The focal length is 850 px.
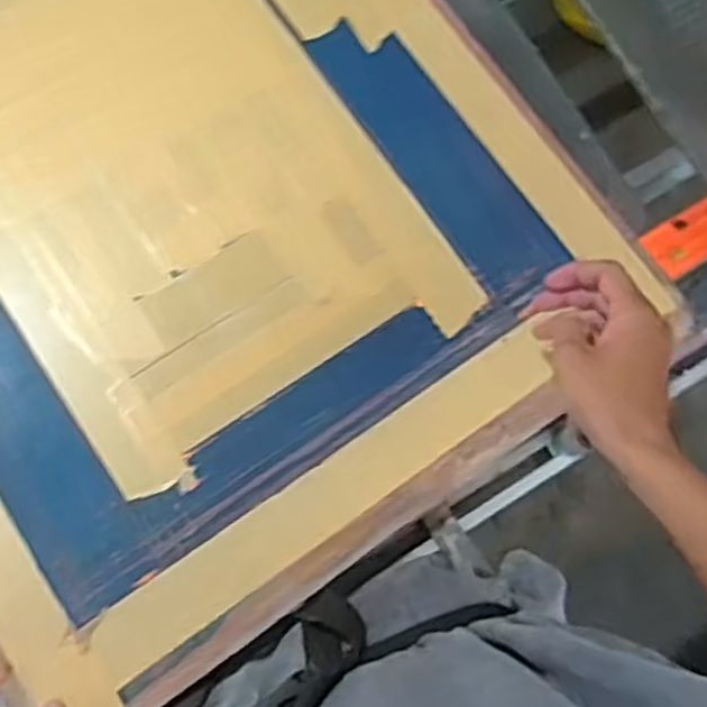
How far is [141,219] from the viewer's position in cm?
63.2

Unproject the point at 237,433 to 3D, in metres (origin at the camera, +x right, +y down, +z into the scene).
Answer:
(-0.086, 0.057, 0.609)

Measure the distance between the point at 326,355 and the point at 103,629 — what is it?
0.245 meters

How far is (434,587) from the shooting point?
1.854ft

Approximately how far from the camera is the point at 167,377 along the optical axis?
0.611 m

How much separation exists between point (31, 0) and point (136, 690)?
532mm

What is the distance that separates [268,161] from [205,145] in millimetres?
51

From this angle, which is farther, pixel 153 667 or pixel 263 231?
pixel 263 231

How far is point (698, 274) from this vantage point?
772mm

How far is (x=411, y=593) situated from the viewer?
562 mm

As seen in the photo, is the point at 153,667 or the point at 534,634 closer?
the point at 534,634

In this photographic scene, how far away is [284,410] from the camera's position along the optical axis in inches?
24.47

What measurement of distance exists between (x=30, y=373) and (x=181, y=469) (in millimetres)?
128

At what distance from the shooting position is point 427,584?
0.572 meters

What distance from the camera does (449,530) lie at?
664mm

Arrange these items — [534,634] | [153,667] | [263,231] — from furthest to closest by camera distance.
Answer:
1. [263,231]
2. [153,667]
3. [534,634]

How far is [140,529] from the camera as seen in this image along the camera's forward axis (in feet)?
1.900

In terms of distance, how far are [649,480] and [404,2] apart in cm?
43.9

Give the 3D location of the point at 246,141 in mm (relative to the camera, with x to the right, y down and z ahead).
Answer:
(-88, -168, 665)

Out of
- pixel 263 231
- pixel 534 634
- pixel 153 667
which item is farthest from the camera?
pixel 263 231

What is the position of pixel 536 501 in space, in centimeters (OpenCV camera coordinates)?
(29.1, 24.1, 146.1)

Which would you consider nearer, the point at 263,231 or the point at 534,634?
the point at 534,634

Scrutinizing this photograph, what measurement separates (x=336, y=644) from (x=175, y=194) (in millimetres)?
345
